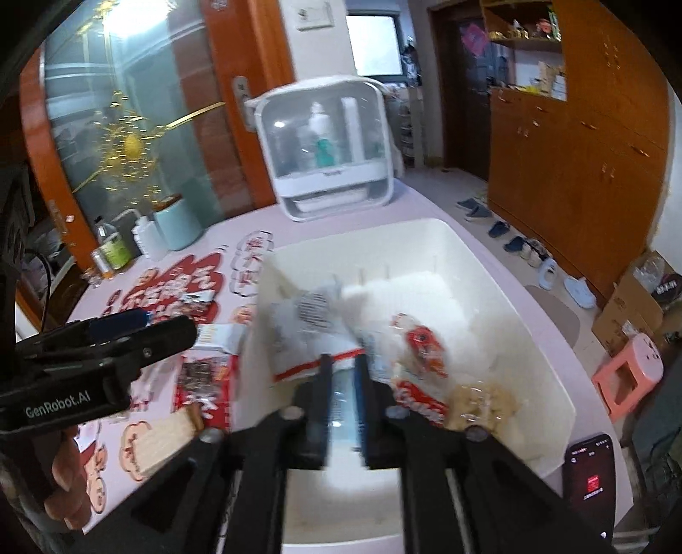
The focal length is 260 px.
Question: which is nearer, pixel (284,223) or pixel (486,448)
Answer: pixel (486,448)

Question: Depth to pixel (542,163), please. In cm, please. A rough figure will do. Leave out the unit.
Answer: 114

Question: Depth of pixel (553,392) from the viewer, in cm? A rough figure will do. Leave out the unit.
Answer: 14

Question: which of pixel (529,231) and pixel (203,223) does the camera see from farther away
Answer: pixel (529,231)

Question: How far does pixel (213,118) lie from the point of view of this shot, in cm? A rough figure will do. Leave out the unit.
Answer: 51

